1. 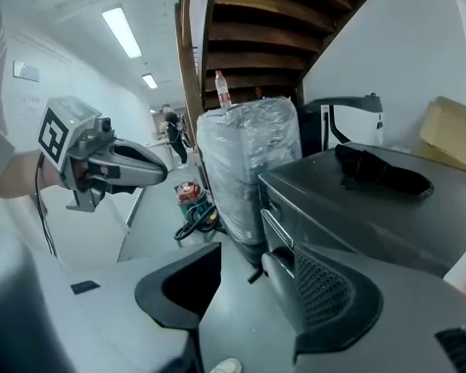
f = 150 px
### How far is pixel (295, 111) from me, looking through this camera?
About 73 cm

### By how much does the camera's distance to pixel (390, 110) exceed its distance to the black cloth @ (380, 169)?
About 45 cm

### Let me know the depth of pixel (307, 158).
About 47 cm

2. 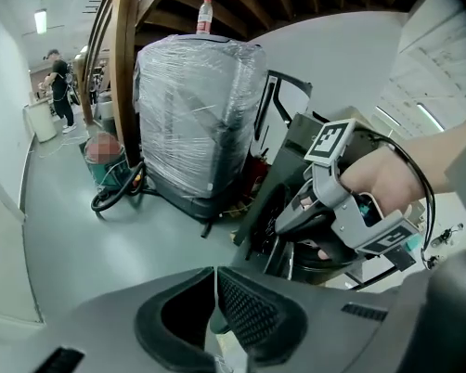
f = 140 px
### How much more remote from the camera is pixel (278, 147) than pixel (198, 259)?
About 52 cm

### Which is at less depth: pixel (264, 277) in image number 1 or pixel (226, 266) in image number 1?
Pixel (264, 277) in image number 1

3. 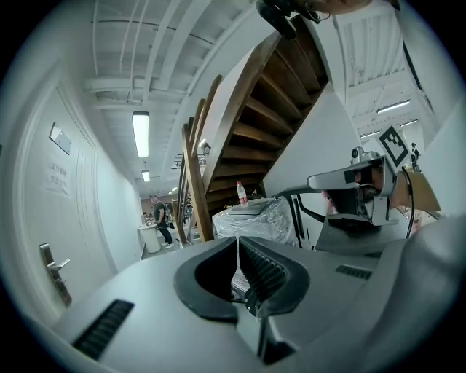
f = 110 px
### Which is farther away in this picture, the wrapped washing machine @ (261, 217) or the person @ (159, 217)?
The person

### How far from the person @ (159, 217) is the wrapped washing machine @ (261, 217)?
About 320 cm

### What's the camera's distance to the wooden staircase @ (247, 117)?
About 101 cm

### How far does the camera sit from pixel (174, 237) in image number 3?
About 325 cm

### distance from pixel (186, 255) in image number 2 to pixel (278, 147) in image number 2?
About 120 cm

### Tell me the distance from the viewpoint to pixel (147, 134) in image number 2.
About 76 cm

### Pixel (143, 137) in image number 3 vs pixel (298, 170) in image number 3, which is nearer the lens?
Pixel (143, 137) in image number 3

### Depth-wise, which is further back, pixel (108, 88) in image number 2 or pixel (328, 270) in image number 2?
Pixel (108, 88) in image number 2

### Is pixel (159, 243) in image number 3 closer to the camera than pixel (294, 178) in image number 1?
Nope

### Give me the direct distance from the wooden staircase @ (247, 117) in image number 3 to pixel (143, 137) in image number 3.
About 140 cm

